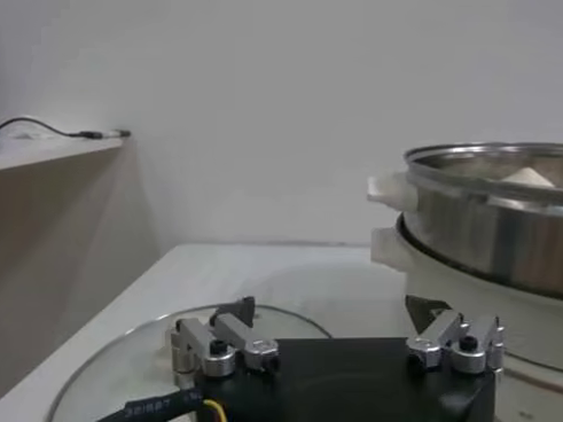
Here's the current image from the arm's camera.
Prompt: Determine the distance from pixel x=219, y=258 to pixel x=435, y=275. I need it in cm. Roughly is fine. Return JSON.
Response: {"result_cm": 46}

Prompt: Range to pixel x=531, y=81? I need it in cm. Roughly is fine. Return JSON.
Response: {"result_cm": 59}

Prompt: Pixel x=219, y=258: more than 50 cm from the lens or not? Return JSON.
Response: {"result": true}

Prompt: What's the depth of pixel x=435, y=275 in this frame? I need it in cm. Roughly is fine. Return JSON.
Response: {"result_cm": 30}

